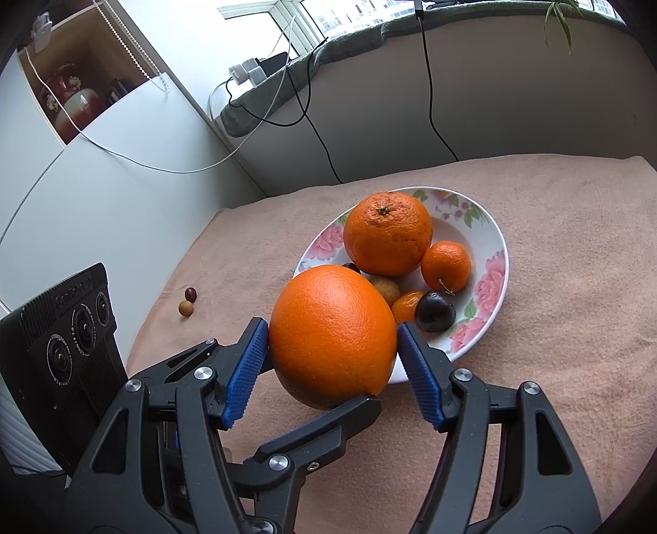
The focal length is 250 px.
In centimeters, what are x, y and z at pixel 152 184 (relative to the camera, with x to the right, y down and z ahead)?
(-37.1, -15.6, 41.7)

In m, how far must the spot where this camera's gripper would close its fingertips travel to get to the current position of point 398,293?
0.071

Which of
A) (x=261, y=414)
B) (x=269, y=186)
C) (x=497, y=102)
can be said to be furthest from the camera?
(x=269, y=186)

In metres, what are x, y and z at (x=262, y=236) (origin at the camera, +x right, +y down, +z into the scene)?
(-0.102, -0.034, 0.369)

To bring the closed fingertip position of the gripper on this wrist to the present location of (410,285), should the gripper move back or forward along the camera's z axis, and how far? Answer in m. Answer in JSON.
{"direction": "forward", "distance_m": 0.065}

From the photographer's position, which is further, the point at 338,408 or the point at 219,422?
the point at 338,408

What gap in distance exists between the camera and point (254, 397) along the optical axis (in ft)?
0.644

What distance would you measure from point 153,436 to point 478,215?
0.226 metres

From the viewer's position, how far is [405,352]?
0.333ft

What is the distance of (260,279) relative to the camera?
30.7 centimetres

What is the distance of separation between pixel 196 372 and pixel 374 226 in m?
0.144

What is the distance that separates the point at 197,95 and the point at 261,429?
0.679 m

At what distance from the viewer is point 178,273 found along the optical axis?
459 millimetres

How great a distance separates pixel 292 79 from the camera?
14.44 inches

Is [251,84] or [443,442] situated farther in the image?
[251,84]

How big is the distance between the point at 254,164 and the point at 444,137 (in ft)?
1.466

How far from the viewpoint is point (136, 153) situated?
37.5 centimetres

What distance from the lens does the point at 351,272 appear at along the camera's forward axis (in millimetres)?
122

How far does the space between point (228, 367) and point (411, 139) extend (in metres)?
0.425

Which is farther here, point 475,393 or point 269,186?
point 269,186

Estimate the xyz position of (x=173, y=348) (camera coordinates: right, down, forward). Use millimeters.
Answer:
(-237, 135, 312)

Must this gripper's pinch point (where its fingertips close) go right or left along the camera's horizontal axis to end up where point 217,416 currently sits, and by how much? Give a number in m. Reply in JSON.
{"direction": "left", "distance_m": 0.034}

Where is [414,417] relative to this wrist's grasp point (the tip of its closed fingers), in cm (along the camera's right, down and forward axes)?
(5.2, 6.3, 0.1)

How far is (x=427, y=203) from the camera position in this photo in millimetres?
212

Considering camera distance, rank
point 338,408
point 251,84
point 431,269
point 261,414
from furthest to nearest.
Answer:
point 251,84 → point 261,414 → point 431,269 → point 338,408

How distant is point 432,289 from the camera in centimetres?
16.9

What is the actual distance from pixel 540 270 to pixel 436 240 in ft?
0.307
